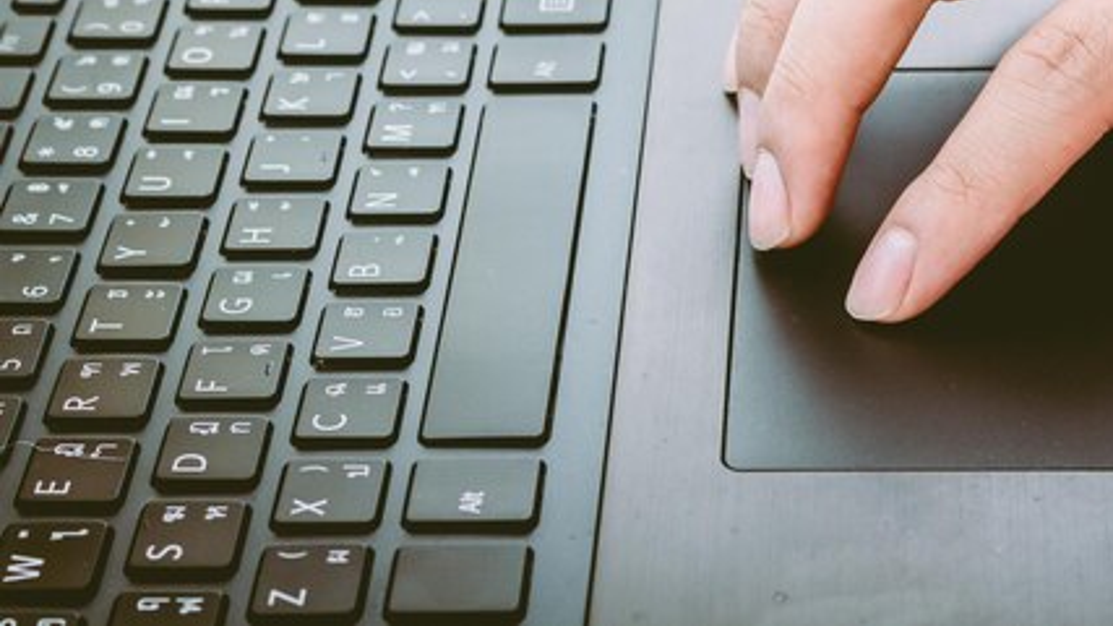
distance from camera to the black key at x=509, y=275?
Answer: Approximately 0.399 m.
